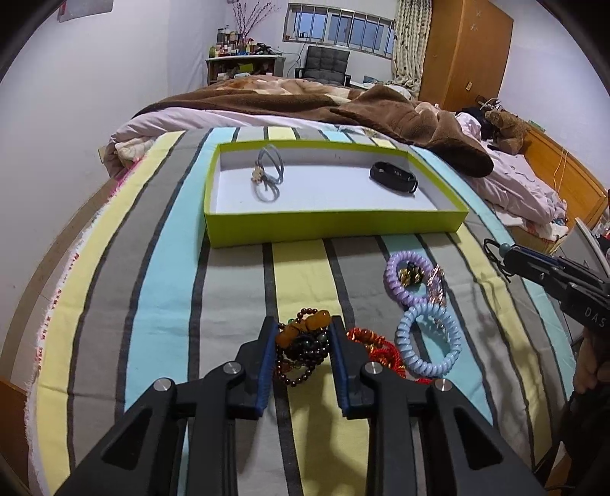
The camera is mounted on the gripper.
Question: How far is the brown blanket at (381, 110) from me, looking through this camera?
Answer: 62.6 cm

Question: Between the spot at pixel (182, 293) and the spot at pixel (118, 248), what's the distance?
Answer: 9.0 cm

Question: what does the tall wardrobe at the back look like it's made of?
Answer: it looks like it's made of brown wood.

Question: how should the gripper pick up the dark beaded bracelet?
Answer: gently, without tugging the string

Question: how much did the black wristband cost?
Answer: can't tell from the photo

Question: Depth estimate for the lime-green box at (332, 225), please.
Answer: 18.9 cm

